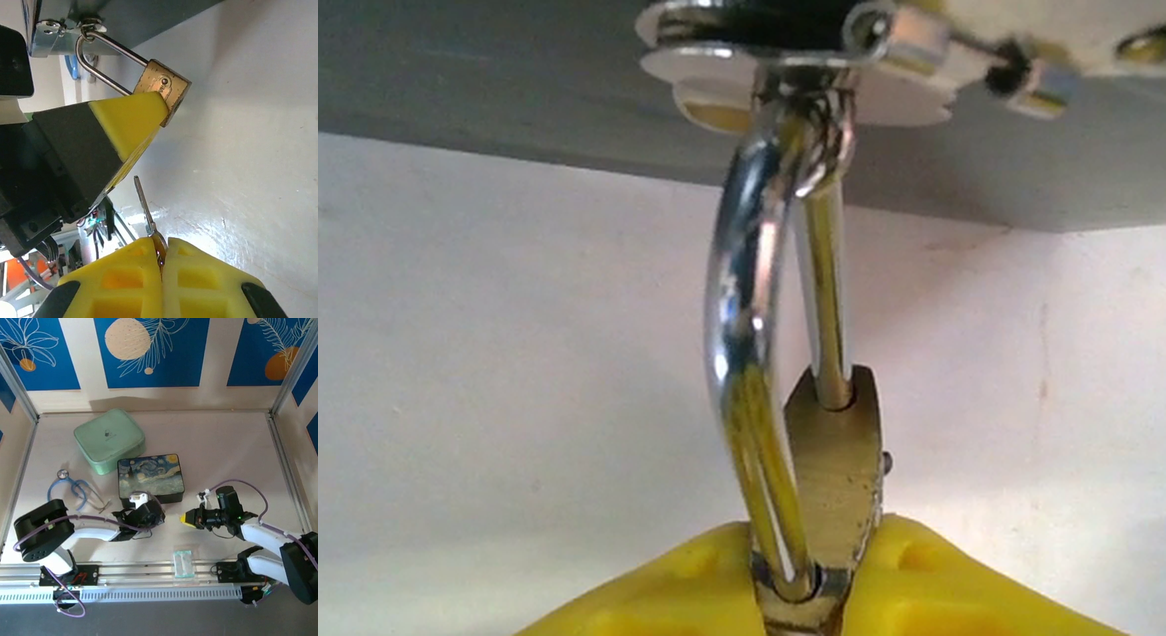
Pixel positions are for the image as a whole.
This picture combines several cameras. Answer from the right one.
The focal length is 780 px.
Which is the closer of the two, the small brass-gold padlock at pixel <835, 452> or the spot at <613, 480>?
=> the small brass-gold padlock at pixel <835, 452>
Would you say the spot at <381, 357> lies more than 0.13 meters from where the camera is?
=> no
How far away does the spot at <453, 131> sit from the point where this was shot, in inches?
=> 3.4 inches
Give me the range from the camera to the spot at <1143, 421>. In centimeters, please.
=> 17.9 centimeters
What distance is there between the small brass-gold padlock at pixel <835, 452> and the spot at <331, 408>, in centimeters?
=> 5.5 centimeters
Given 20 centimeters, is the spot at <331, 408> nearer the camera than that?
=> yes
